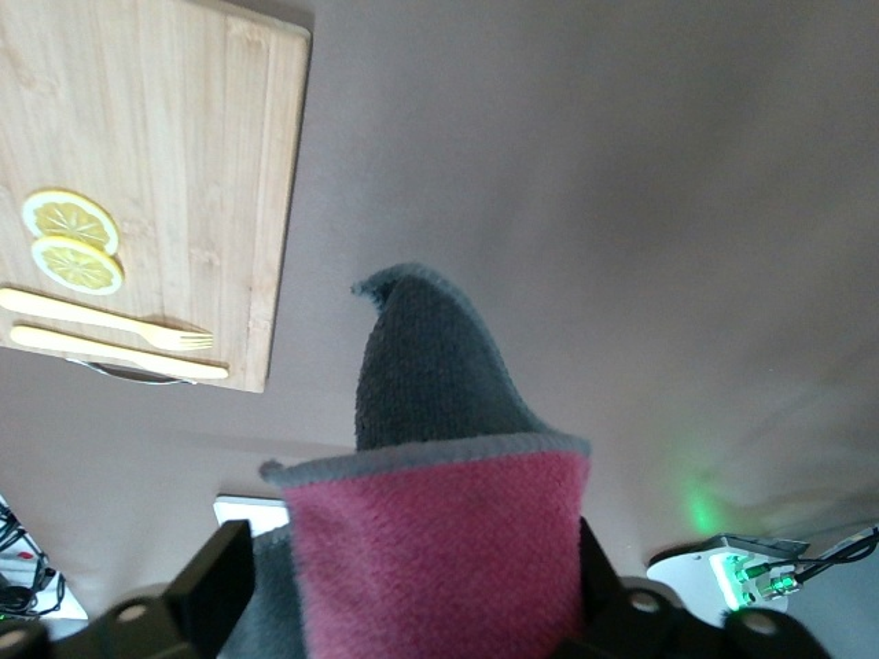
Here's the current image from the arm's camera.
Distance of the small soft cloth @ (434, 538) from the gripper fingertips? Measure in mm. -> Around 61mm to the small soft cloth @ (434, 538).
